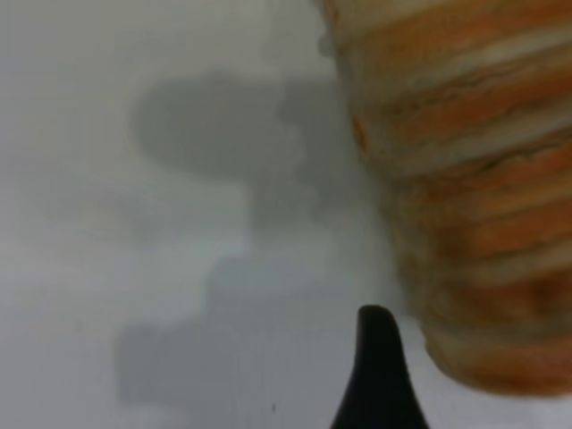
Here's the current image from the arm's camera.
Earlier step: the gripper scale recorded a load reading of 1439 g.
Question: Could you estimate how far the point at (63, 153) is from the camera? Reply in plain English.
Answer: 17 centimetres.

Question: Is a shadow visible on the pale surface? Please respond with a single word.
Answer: Yes

Question: Tell me how far into the scene the point at (525, 168) sits, measured from the camera. Reply in plain English.
Answer: Close to 14 centimetres.

Question: does the bread at (464, 178) sit further than 26 centimetres away from the lens
Reply YES or NO.
Answer: NO

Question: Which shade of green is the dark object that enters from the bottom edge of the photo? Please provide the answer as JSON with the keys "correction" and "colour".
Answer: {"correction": "The object entering from the bottom edge is not green.", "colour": "black"}

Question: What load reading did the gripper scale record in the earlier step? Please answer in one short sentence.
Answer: The gripper scale recorded a load reading of 1439 g.

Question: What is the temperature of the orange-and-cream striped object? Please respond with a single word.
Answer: Unknown

